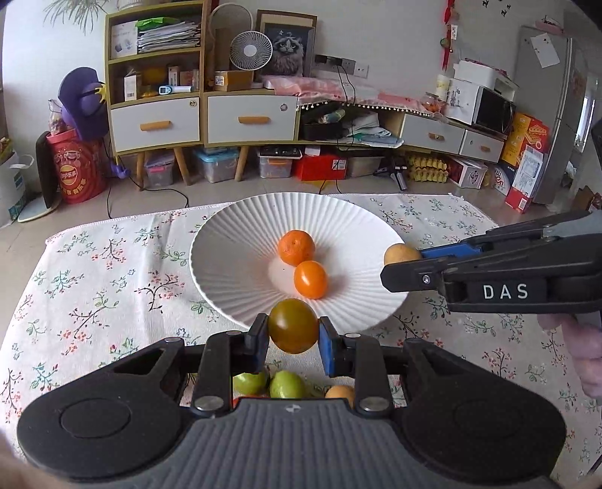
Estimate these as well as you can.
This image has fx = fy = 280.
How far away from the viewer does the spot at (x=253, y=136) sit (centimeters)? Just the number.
106.3
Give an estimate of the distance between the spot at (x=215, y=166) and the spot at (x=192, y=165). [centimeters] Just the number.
11.8
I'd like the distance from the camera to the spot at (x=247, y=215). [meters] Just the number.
0.311
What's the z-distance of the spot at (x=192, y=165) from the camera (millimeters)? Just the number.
1154
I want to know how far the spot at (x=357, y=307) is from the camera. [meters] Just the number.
0.225
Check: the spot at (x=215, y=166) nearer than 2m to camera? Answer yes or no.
yes
